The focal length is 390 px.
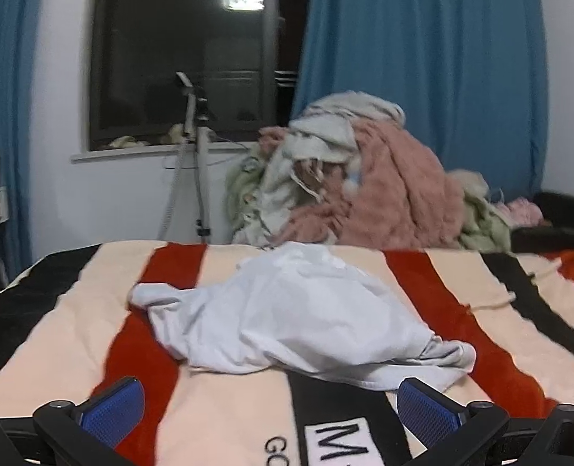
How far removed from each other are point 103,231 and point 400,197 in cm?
133.4

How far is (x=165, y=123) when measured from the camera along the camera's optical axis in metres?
1.78

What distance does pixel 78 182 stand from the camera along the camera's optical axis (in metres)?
1.69

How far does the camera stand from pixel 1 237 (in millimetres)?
1517

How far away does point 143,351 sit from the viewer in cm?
38.1

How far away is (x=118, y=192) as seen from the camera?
1.72 meters

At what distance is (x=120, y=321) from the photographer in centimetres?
43.6

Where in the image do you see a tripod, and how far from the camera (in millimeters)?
(203,167), 1424 millimeters

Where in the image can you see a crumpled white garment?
(299, 319)

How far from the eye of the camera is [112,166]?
1702mm

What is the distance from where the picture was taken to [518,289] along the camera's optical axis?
0.61m

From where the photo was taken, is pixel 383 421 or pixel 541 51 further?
pixel 541 51

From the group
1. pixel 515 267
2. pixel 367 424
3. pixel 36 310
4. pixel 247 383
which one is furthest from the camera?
pixel 515 267

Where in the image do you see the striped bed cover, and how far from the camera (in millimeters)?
(46,341), 368 millimeters

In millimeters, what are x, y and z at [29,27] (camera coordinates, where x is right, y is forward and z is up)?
(-1222, 1429, 1064)

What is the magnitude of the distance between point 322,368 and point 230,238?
53.25 inches

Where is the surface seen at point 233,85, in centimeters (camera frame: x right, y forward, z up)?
(-24.7, 180.0, 71.7)

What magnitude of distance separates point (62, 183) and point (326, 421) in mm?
1819

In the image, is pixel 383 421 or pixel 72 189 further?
pixel 72 189

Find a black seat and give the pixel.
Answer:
[569,222]

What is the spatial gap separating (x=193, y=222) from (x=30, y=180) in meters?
0.90
